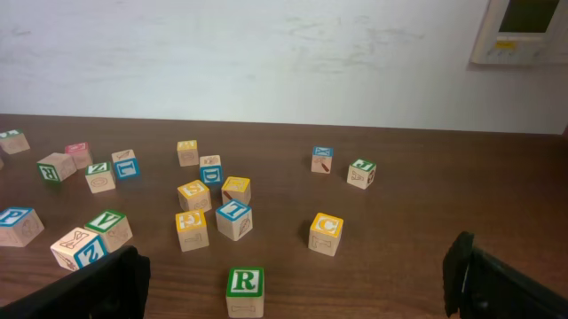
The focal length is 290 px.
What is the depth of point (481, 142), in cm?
57.0
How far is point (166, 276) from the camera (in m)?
0.285
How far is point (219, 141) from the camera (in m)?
0.549
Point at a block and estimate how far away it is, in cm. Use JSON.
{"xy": [20, 222], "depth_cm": 30.9}
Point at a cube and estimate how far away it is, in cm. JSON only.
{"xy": [326, 229], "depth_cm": 30.5}
